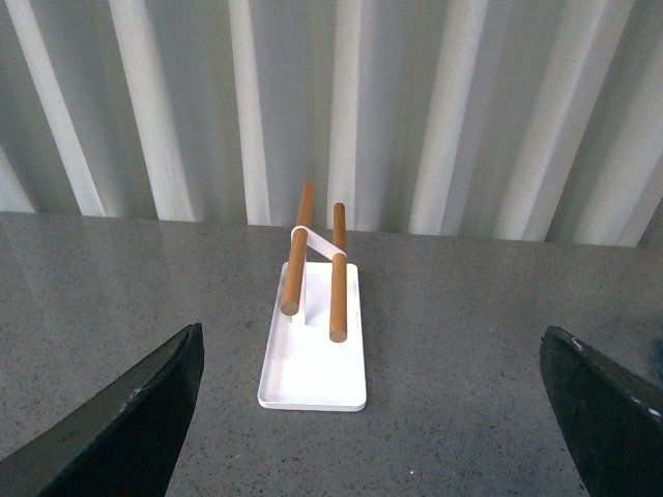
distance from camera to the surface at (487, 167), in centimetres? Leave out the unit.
67.2
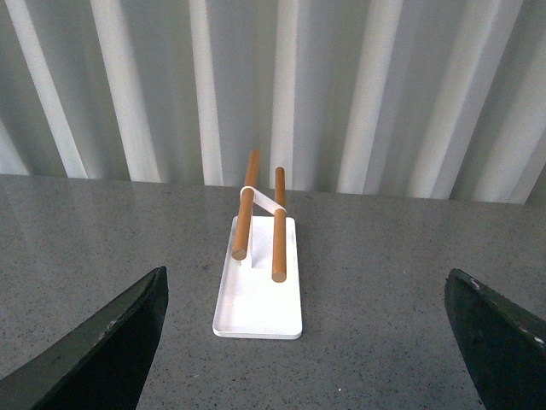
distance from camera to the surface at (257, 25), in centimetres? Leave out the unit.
56.6
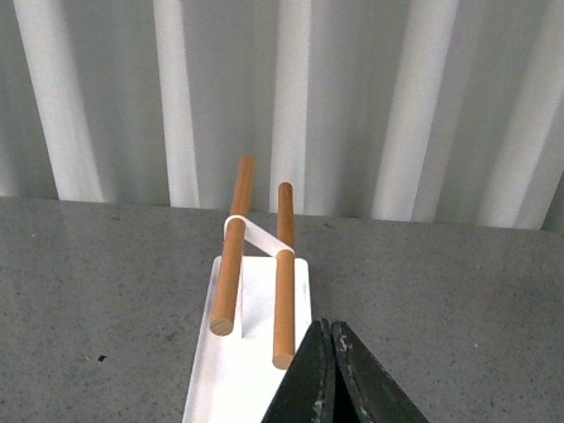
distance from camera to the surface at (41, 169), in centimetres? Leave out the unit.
71.9
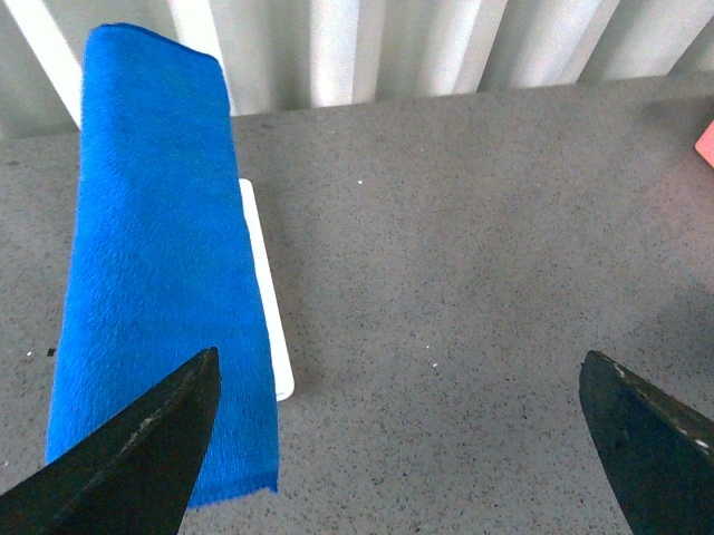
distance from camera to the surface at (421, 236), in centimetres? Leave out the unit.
46.9
